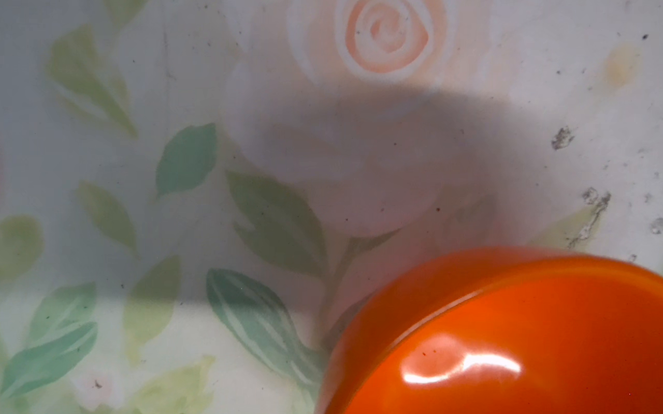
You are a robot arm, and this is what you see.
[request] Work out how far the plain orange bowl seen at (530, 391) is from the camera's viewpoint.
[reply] 0.127 m
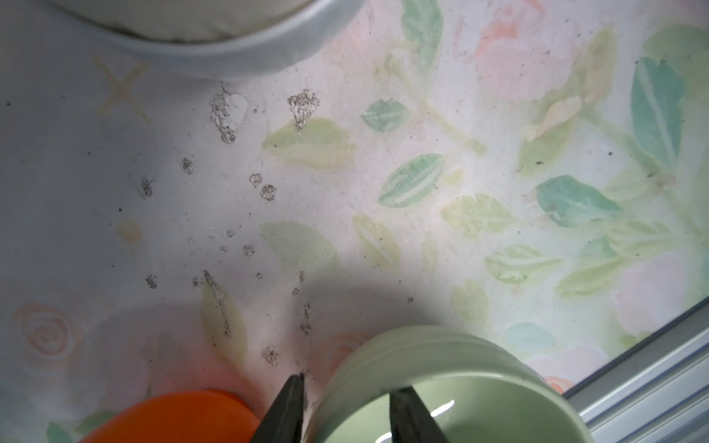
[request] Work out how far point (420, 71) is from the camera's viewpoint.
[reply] 0.113 m
